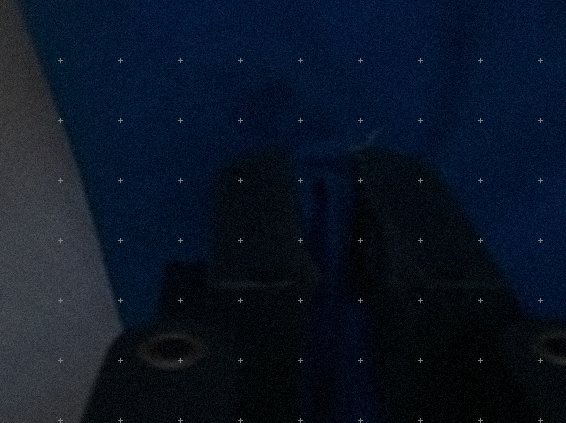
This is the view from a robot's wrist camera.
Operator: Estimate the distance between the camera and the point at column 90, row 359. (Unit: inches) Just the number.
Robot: 4.6
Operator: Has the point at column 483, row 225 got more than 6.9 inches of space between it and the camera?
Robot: no
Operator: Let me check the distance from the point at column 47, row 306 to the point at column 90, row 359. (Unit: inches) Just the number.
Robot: 0.4
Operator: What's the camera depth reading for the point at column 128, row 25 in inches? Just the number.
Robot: 4.8
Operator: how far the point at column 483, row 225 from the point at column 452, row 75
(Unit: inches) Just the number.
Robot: 1.0
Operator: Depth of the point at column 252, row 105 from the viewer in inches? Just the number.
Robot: 4.6
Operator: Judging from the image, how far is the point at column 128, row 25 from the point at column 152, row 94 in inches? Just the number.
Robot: 0.5
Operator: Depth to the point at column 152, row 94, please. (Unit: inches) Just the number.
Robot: 4.6
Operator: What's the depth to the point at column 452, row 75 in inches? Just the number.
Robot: 4.7
